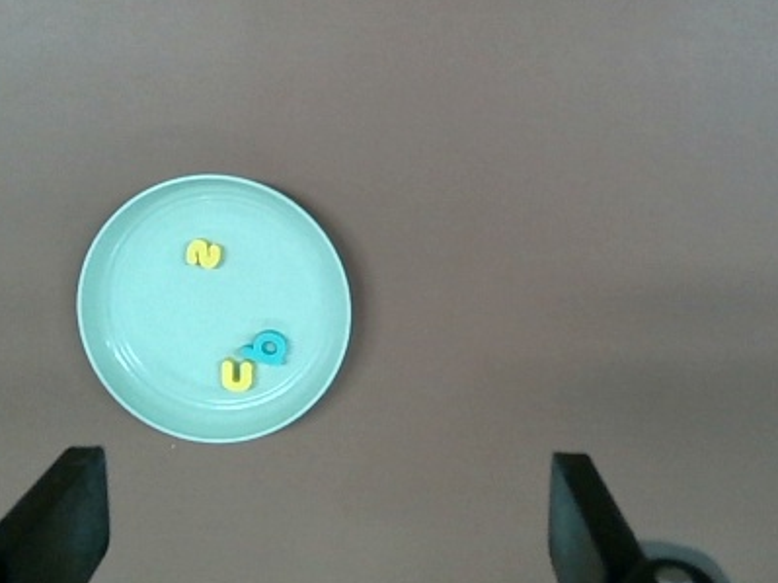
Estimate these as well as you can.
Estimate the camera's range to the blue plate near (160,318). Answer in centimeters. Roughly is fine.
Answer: About 57 cm.
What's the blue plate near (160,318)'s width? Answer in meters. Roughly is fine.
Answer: Looks like 0.20 m.
